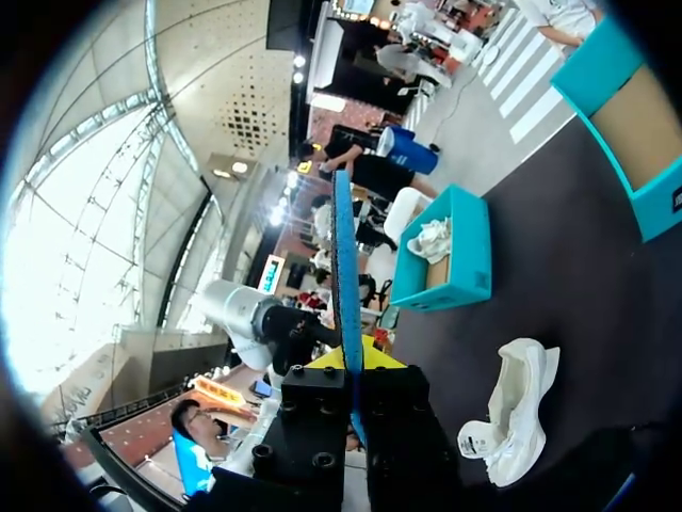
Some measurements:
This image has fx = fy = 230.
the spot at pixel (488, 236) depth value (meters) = 0.54
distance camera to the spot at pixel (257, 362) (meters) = 0.37
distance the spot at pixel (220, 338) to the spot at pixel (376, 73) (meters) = 8.94
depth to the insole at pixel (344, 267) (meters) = 0.09
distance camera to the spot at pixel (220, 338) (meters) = 6.27
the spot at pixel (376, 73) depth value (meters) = 3.82
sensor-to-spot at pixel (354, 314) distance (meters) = 0.09
